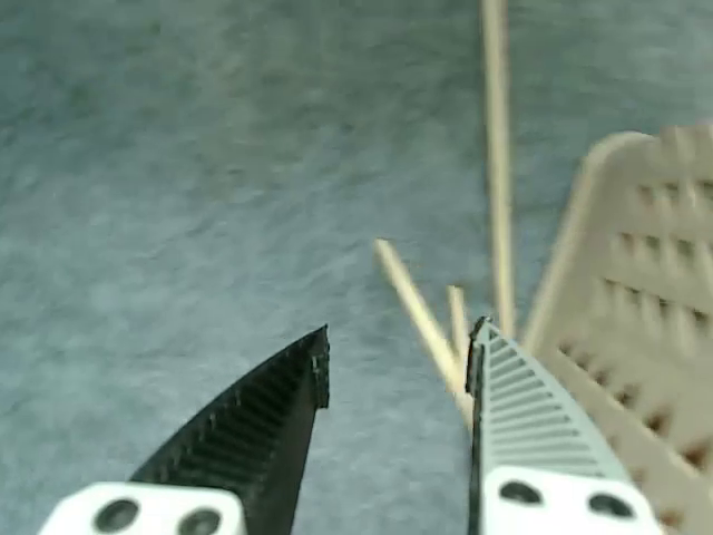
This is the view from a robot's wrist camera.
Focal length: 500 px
Looking through the camera, the spot at pixel 549,506 is about 7.1cm away.
Along the camera's viewing axis, the spot at pixel 178,220 is 22.0cm out.
The spot at pixel 127,236 lies at roughly 22.2cm from the camera.
The distance from the camera to the spot at pixel 203,252 is 22.0cm.
The spot at pixel 371,358 lies at roughly 22.1cm from the camera.
The z-distance from the camera to the spot at pixel 547,353 is 19.7cm.
